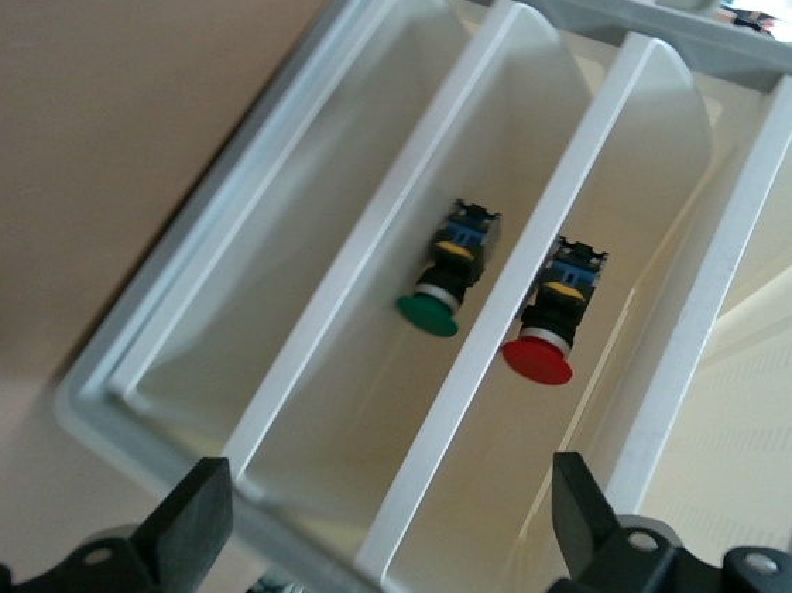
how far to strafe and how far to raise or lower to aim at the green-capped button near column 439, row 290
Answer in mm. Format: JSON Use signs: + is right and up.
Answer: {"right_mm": 16, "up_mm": 31}
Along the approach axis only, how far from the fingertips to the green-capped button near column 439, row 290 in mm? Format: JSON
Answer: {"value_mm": 160}
